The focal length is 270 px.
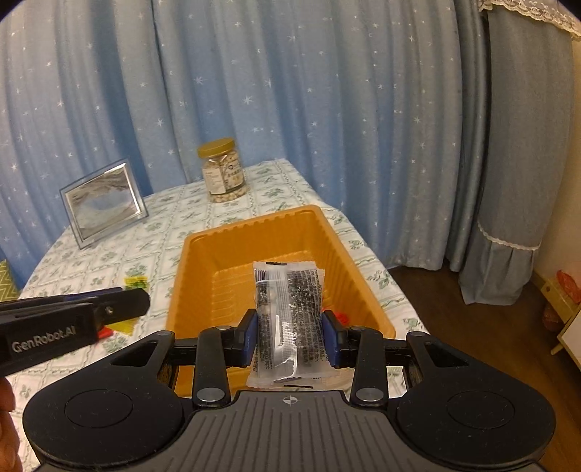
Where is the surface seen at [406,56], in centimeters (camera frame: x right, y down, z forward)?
(46.1, -76.1, 79.0)

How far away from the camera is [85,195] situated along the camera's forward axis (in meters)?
0.554

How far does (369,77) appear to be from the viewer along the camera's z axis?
0.742 meters

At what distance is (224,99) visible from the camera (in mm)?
780

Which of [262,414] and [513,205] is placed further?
[513,205]

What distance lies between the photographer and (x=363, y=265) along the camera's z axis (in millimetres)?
387

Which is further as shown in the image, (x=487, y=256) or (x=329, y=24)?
(x=487, y=256)

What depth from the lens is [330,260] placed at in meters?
0.347

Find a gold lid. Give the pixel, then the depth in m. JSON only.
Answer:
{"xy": [216, 147], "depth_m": 0.580}

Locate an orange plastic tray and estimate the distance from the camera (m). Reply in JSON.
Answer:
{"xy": [218, 250], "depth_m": 0.419}

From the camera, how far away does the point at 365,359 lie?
7.4cm

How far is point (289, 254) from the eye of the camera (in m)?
0.438

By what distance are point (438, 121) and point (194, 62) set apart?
0.979 m

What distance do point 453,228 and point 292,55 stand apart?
111.7 centimetres

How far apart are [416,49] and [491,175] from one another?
613 mm

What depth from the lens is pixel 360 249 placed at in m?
0.418

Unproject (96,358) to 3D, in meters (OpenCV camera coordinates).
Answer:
(-0.284, 0.159, 0.305)

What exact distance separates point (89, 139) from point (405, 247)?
4.968ft

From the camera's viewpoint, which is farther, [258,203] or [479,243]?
[479,243]
